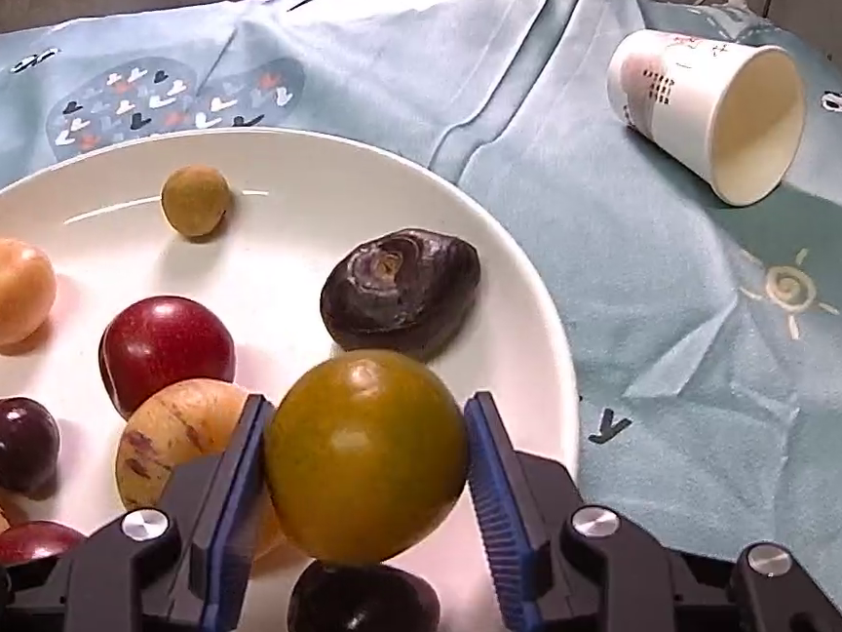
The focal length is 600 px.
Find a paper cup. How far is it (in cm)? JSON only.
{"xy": [721, 107], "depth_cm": 20.0}
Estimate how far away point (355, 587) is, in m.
0.106
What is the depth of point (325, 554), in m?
0.098
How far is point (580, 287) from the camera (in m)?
0.201
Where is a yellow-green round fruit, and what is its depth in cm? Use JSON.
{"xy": [364, 442], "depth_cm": 9.6}
